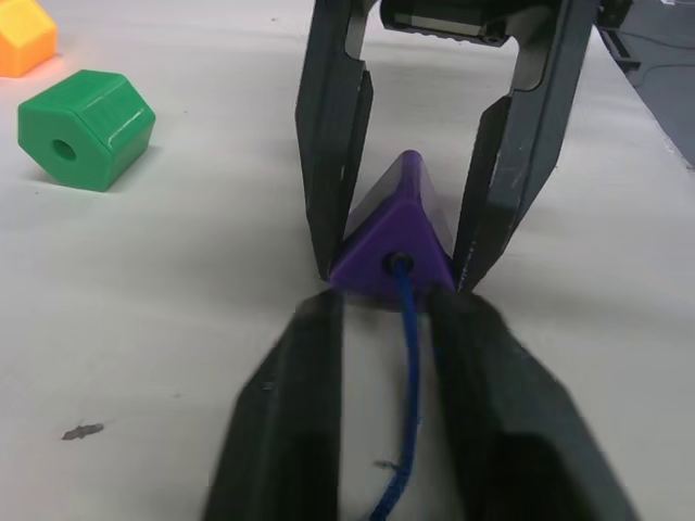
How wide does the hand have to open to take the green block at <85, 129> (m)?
About 0.040 meters
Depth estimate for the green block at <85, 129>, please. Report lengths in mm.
About 126 millimeters
